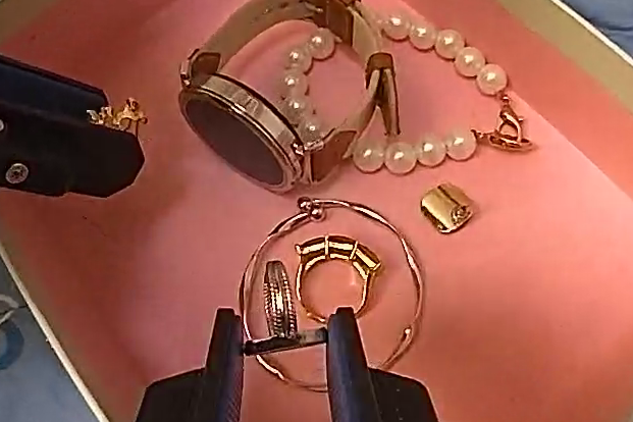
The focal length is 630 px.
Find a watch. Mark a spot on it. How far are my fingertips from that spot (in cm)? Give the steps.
Where the fingertips would meet: at (286, 336), depth ≈ 12.9 cm
Watch: at (240, 125), depth ≈ 16.3 cm
Ahead = object depth − fingertip depth = 16.3 − 12.9 = 3.4 cm
Right of the fingertips ≈ -1.2 cm
Down from the fingertips ≈ -4.6 cm
Straight-line distance = √(ahead² + right² + down²) = √(3.4² + (-1.2)² + (-4.6)²) = 5.8 cm
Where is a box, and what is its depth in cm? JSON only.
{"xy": [608, 249], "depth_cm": 16.5}
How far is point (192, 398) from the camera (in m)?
0.092
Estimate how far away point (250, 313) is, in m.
0.173
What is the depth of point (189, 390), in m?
0.094
